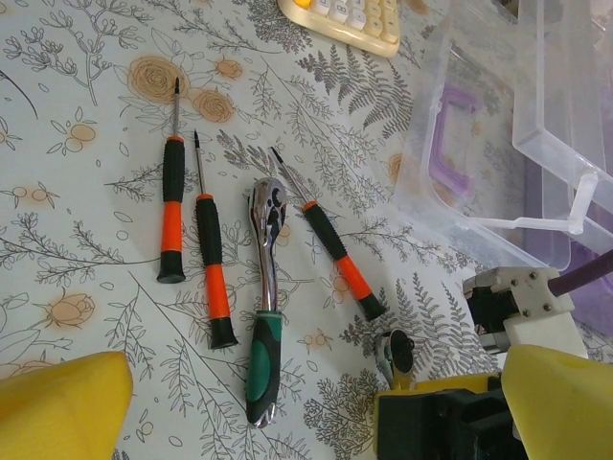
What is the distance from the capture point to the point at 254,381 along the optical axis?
0.683ft

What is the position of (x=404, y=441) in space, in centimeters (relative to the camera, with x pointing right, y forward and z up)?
(5.0, 19.6, -11.1)

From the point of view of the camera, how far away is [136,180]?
23.1 centimetres

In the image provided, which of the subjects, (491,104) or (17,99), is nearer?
(17,99)

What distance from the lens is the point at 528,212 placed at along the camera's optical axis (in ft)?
1.30

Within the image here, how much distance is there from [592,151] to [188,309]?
270 mm

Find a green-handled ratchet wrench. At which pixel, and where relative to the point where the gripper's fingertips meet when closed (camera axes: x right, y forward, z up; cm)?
(263, 316), offset (-2.9, 12.7, -1.7)

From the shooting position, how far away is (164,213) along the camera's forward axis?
0.739 feet

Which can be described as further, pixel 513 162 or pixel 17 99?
pixel 513 162

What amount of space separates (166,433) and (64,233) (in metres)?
0.12

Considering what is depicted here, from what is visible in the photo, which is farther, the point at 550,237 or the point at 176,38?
the point at 550,237

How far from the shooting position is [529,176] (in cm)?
42.3

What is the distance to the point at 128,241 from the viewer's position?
0.715ft

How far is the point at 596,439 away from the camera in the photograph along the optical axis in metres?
0.06

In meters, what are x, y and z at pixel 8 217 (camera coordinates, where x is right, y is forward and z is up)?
(-0.160, 0.196, 0.007)

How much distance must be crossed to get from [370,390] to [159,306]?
0.15 meters

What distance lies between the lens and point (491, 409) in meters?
0.18

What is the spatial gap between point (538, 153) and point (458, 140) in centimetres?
16.6
